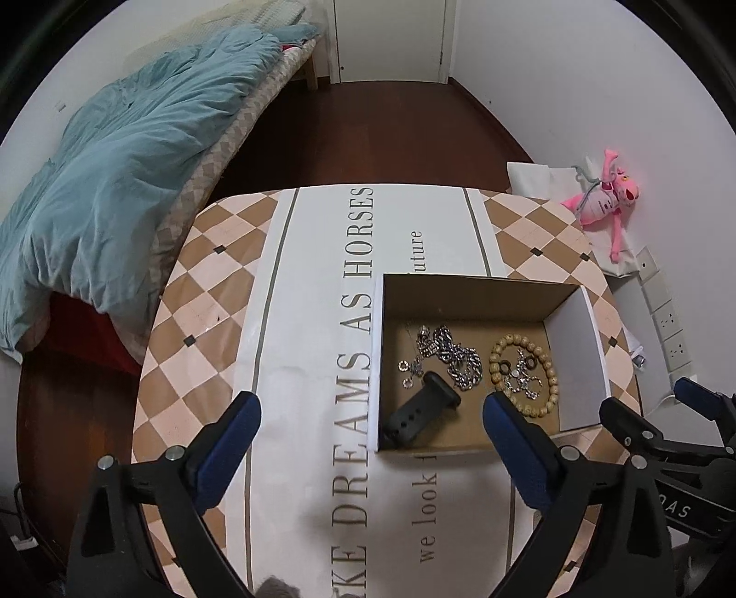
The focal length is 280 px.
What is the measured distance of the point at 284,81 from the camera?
2.675 feet

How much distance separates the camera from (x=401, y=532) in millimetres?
175

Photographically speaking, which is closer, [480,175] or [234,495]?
[234,495]

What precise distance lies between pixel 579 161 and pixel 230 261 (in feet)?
3.663

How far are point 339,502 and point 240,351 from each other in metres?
0.162

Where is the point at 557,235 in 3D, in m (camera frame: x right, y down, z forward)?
(0.255, -0.105, 0.312)

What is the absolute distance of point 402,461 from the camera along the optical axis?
20.3 cm

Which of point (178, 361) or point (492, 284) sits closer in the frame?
point (492, 284)

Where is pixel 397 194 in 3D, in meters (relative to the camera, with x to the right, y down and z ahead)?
(0.036, -0.153, 0.340)

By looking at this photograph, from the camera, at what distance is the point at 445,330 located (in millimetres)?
250

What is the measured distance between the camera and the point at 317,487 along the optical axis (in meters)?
0.193

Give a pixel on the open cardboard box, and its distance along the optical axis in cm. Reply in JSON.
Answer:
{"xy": [474, 285], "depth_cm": 20.6}

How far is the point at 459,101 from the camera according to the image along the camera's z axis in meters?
1.512

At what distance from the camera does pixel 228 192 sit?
3.405ft

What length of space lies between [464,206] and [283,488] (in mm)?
368

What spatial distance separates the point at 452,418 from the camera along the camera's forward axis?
0.711 ft

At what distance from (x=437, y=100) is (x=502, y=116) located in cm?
57.9

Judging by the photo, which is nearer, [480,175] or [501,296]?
[501,296]
